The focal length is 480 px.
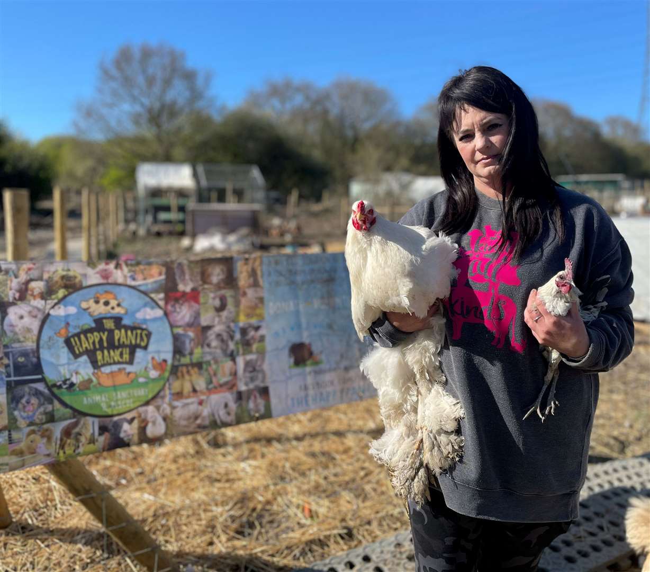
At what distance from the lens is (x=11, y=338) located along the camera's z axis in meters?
2.04

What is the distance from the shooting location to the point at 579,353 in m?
1.20

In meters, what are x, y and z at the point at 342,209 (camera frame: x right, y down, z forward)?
(0.82, -3.52, 22.20)

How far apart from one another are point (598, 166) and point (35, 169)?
47.1 metres

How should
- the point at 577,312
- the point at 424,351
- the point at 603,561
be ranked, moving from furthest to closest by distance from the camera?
the point at 603,561
the point at 424,351
the point at 577,312

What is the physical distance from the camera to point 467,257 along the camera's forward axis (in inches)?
55.2

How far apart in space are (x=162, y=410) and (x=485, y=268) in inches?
68.1

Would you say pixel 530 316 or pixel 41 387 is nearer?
pixel 530 316

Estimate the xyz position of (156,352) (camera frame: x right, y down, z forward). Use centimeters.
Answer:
(-82, 33, 237)

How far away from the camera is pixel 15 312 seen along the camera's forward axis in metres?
2.07

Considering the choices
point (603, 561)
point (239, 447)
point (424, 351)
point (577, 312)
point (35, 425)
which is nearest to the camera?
point (577, 312)

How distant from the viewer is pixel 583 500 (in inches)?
117

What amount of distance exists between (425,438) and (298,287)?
1.52 metres

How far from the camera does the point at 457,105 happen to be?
55.1 inches

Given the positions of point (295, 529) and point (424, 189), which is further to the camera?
point (424, 189)

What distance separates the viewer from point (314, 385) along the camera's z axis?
2826 millimetres

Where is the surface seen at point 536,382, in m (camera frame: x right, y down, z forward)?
(0.58, 0.26, 1.32)

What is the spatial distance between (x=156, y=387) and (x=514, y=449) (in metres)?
1.69

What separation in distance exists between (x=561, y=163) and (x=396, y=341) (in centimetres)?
4732

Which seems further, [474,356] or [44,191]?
[44,191]

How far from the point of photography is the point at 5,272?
207 cm

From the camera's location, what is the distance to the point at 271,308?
2715 millimetres

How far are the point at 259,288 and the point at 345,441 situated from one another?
74.6 inches
